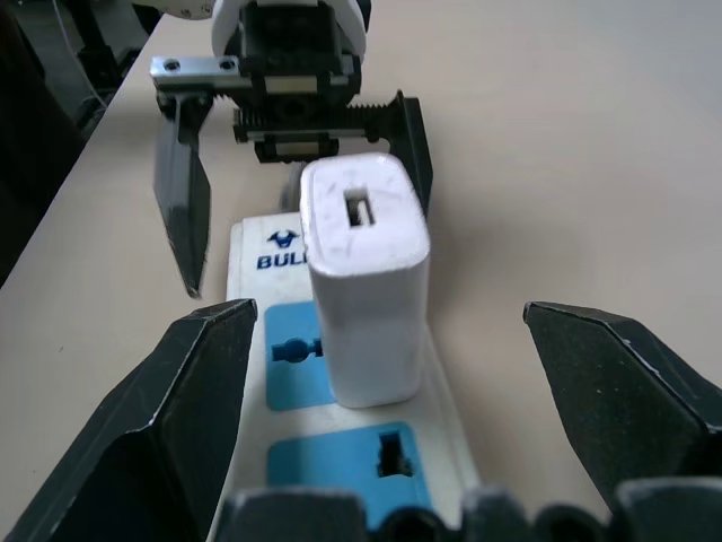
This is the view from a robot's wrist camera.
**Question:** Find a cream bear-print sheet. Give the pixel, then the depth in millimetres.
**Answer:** no cream bear-print sheet in this image

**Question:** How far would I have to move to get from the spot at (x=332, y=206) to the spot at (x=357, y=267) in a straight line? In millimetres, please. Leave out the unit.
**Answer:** 18

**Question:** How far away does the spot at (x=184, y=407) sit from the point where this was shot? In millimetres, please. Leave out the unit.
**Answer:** 63

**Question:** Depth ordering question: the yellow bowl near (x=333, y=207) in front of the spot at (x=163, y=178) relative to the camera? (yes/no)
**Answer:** no yellow bowl in this image

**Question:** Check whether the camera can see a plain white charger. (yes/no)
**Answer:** yes

